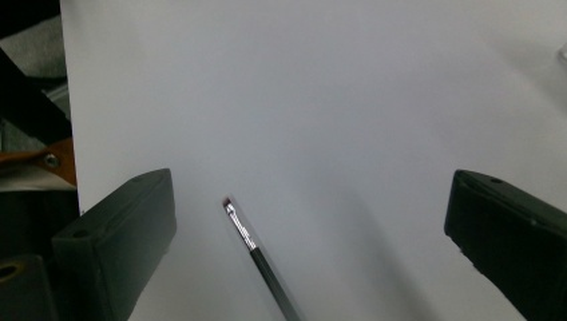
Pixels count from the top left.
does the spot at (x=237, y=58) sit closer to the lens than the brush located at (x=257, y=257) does No
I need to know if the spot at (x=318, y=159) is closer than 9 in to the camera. Yes
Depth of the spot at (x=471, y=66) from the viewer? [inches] 7.2 in
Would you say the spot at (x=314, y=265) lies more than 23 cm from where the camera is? No
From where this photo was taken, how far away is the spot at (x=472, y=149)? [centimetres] 16.2 cm
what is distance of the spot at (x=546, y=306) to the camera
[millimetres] 63 mm
